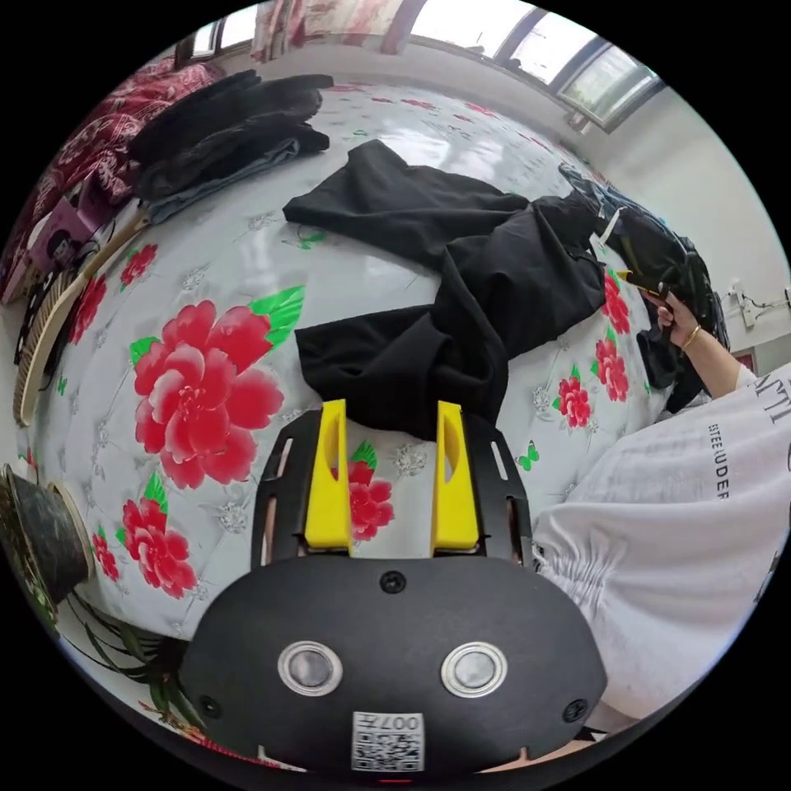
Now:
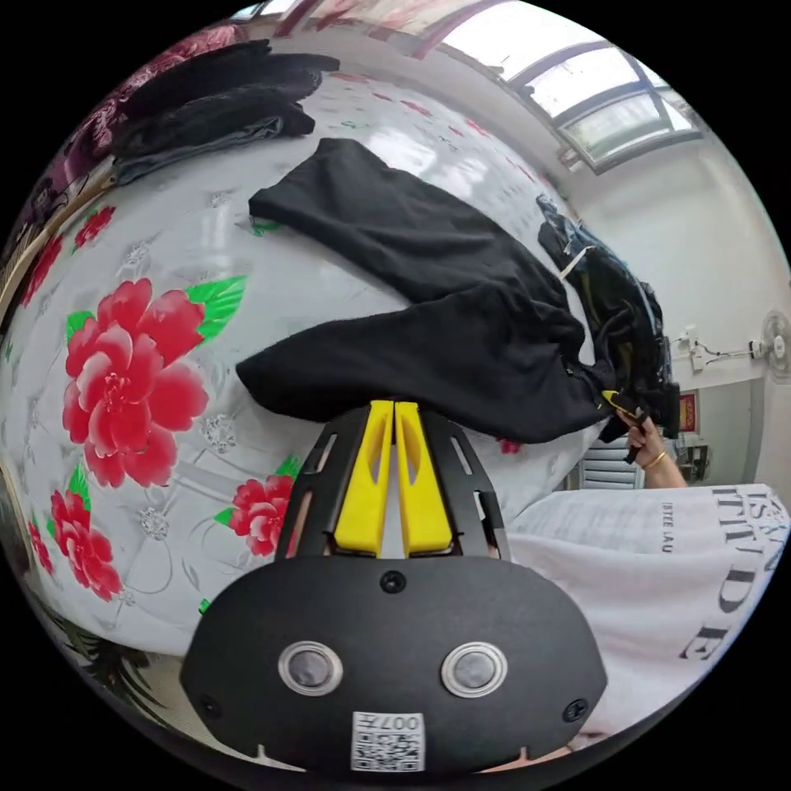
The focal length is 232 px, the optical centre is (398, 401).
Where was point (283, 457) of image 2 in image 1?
[357, 444]
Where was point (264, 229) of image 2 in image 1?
[311, 241]
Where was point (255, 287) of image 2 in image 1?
[313, 293]
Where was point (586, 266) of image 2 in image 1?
[623, 228]
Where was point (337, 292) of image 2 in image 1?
[390, 288]
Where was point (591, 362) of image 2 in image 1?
[647, 328]
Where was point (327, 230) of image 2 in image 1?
[368, 233]
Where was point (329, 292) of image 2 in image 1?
[383, 289]
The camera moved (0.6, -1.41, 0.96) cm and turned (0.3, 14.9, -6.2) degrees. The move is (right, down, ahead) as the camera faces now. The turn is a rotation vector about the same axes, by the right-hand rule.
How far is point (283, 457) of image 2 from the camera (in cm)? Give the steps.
Match in image 1: (357, 444)
Lens distortion: too large to triangulate
Depth by eye ≈ 16.9 cm
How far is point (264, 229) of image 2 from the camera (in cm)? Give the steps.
Match in image 1: (311, 241)
Lens distortion: too large to triangulate
Depth by eye ≈ 17.3 cm
